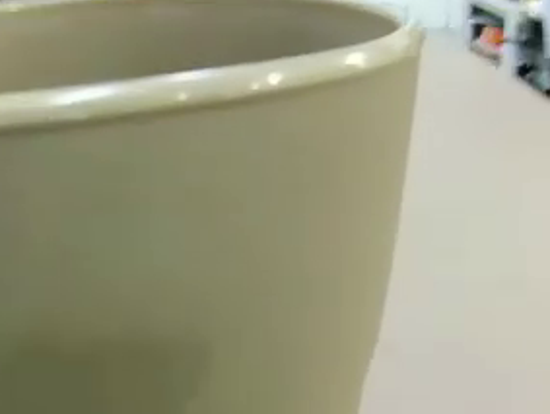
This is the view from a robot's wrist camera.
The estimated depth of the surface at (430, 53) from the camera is 0.89 metres.
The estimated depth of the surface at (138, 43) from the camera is 0.12 metres.
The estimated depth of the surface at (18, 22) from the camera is 0.12 metres.
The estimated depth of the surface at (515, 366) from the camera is 0.28 metres.
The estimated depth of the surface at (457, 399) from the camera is 0.26 metres.
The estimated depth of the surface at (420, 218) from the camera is 0.42 metres.
